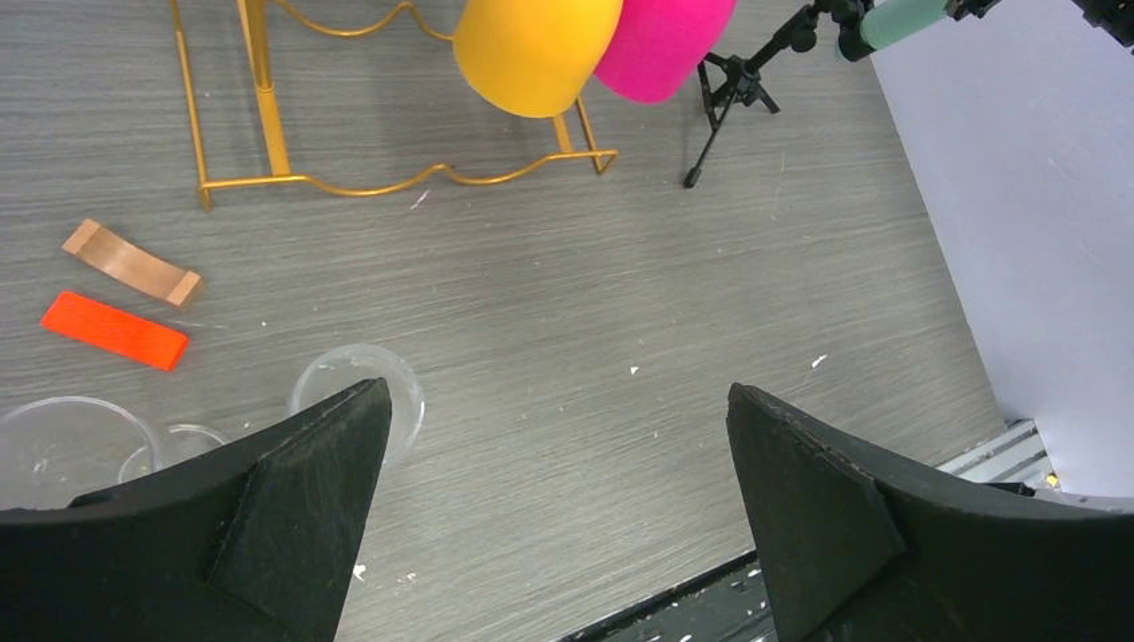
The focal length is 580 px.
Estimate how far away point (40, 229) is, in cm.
38.0
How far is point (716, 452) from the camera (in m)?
0.549
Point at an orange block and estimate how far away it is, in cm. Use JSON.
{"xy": [84, 320], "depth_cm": 36.6}
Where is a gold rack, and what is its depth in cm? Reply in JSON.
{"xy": [257, 43], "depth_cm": 37.5}
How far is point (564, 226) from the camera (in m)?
0.542
